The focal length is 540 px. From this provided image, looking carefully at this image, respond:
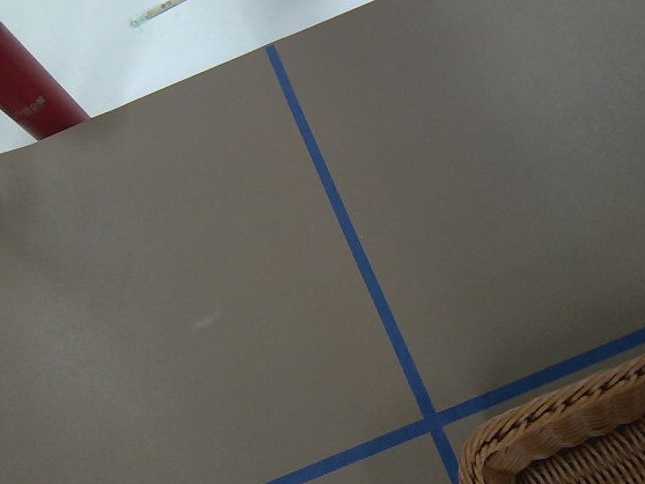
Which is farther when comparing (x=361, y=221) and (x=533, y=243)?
(x=361, y=221)

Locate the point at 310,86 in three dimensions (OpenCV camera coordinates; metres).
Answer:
(-0.011, -0.155, 0.532)

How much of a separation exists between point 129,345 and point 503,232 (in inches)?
13.04

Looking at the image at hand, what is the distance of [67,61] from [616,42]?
0.675 meters

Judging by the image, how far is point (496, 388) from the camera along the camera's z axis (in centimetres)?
40.2

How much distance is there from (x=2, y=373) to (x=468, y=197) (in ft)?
1.432

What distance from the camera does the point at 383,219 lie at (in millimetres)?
467

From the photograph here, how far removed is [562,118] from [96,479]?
19.43 inches

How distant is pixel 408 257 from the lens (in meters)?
0.451

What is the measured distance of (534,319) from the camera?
1.365 feet

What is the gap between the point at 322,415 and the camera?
0.416 metres

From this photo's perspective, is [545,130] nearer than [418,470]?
No

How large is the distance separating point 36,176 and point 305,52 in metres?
0.303

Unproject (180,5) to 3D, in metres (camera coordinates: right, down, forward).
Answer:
(-0.199, -0.331, 0.746)

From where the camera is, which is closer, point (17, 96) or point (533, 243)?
point (533, 243)

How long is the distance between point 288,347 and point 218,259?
0.342 ft

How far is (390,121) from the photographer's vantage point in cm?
50.2

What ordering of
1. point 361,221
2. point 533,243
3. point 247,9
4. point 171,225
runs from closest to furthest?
point 533,243 < point 361,221 < point 171,225 < point 247,9

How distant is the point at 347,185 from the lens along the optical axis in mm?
485

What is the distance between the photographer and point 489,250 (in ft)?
1.450

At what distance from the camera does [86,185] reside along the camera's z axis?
53.3 cm

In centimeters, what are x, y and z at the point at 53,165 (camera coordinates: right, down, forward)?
(-27.6, -7.9, 54.9)

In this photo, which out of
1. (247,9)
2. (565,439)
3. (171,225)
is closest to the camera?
(565,439)
